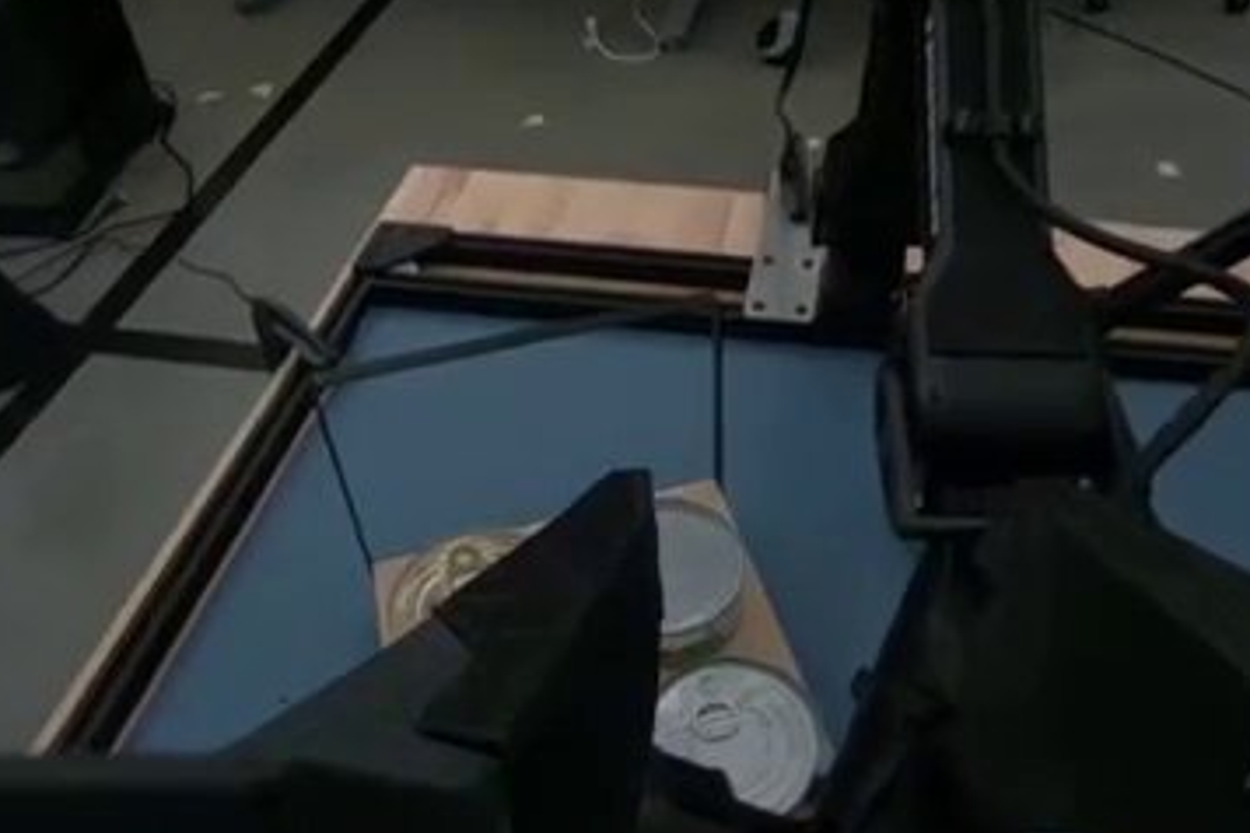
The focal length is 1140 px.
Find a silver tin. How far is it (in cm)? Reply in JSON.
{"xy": [705, 554], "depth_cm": 58.4}
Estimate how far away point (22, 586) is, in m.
1.713
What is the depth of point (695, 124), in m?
2.714
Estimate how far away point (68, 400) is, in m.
2.012
